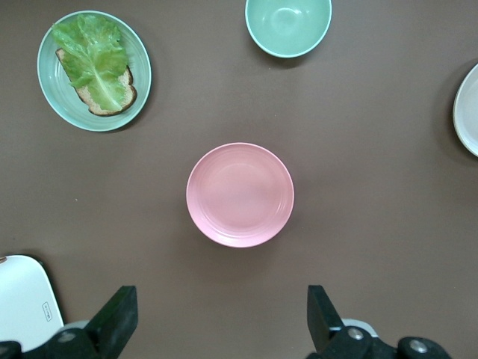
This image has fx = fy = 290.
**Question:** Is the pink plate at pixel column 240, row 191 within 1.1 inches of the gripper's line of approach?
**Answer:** Yes.

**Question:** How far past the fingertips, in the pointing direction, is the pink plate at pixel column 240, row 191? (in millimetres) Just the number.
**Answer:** 389

